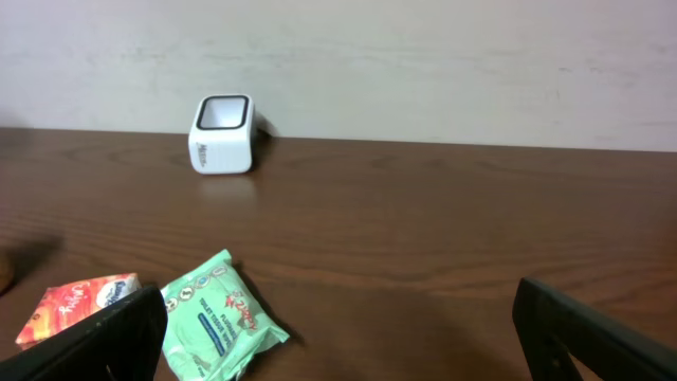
The distance separating the orange packet from the fingertips is twenty-eight centimetres.
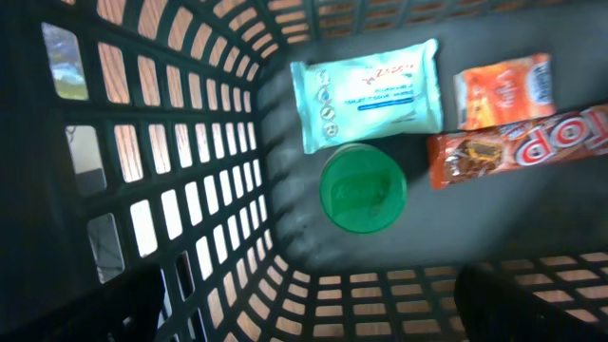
The distance separating the brown-orange snack bar located at 564,137 from the fingertips is thirty centimetres.
